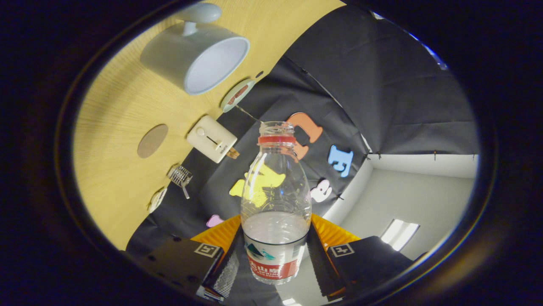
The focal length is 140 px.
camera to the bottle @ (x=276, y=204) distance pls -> ~3.7 inches
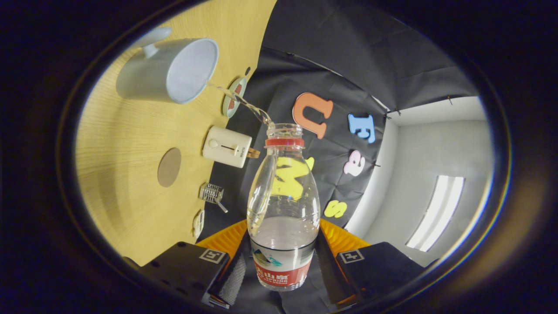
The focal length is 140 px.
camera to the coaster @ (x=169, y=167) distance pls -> ~9.9 inches
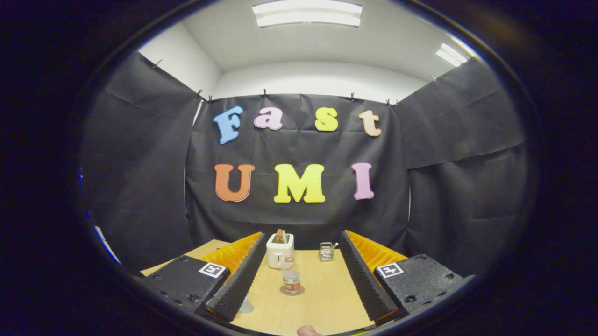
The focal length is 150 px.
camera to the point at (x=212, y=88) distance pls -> ~58.3 inches
